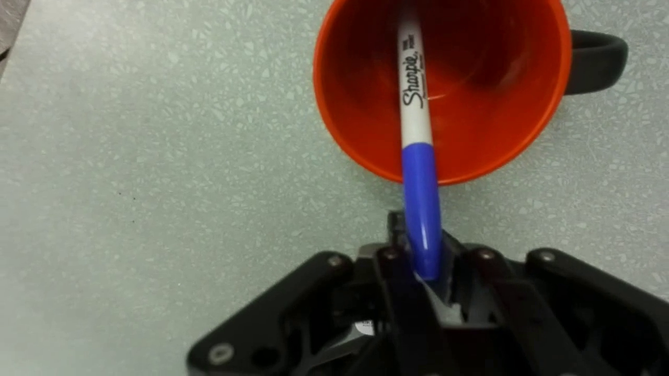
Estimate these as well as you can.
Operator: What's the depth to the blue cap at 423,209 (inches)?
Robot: 5.9 in.
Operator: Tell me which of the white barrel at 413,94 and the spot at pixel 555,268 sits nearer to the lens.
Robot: The spot at pixel 555,268.
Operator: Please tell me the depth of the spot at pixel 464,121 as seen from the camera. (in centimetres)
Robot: 18.7 cm.
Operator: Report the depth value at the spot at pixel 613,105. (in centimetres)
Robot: 21.2 cm.
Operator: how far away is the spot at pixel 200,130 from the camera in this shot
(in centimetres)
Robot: 27.0 cm.
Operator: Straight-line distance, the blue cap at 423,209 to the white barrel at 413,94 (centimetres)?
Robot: 5.3 cm.
